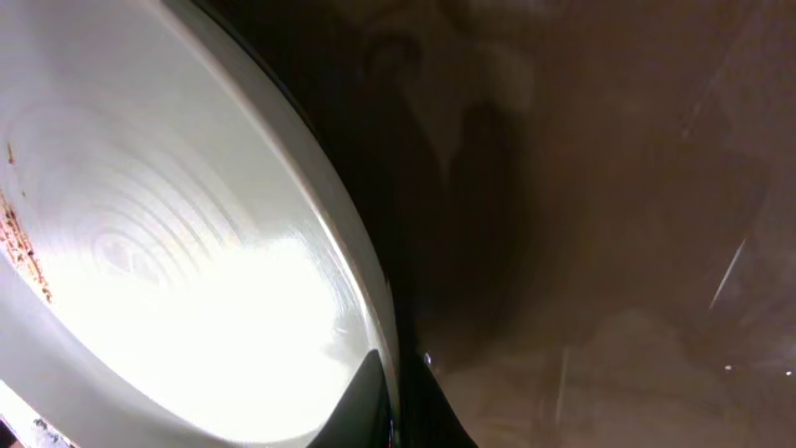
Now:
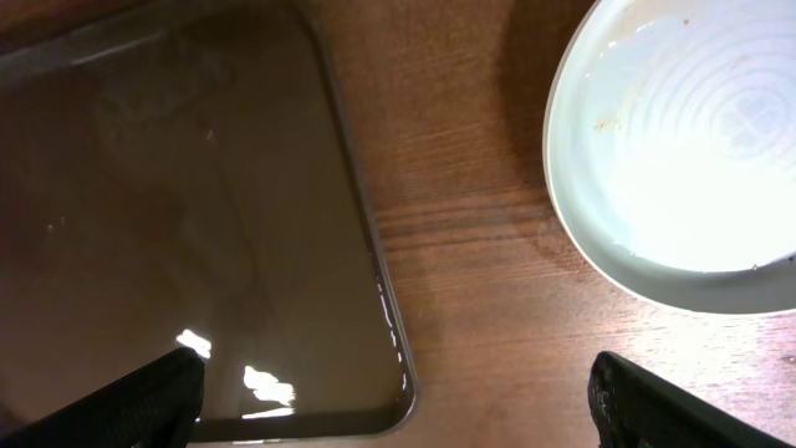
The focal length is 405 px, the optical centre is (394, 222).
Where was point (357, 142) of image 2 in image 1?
out of view
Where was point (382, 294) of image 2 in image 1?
out of view
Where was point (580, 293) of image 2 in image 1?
out of view
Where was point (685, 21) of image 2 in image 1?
out of view
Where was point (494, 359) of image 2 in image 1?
out of view
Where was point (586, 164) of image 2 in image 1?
out of view
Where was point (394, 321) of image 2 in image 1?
out of view
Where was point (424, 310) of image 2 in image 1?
out of view
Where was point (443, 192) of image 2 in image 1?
out of view
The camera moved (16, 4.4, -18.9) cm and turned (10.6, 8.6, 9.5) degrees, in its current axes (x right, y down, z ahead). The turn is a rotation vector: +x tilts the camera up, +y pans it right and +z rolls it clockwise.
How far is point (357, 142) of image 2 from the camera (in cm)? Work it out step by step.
In image 1: out of view, so can't triangulate
Depth by eye ≈ 23.7 cm
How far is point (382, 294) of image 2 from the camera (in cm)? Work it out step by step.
In image 1: out of view, so can't triangulate
Depth by eye ≈ 26.6 cm
